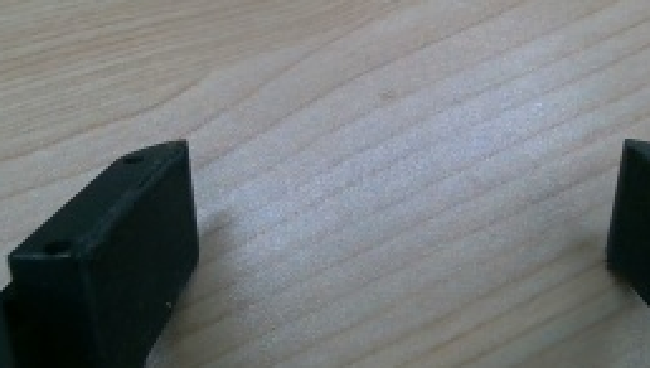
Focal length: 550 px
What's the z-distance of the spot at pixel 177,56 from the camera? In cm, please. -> Close to 12.5 cm.
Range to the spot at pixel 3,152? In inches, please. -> Maybe 4.6 in.
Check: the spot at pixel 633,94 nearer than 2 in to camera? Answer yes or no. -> No.
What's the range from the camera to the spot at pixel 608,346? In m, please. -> Estimated at 0.095 m.
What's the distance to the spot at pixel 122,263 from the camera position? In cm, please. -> 6.7 cm, roughly.
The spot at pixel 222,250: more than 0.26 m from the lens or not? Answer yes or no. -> No.
